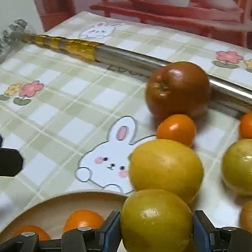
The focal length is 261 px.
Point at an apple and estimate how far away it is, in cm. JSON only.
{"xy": [177, 89], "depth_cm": 23.9}
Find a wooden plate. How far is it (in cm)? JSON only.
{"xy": [58, 209], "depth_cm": 20.8}
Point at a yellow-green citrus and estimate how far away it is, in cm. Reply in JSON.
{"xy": [156, 225], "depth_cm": 12.6}
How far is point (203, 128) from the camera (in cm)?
27.5
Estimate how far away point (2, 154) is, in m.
0.15
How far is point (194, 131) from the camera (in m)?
0.25
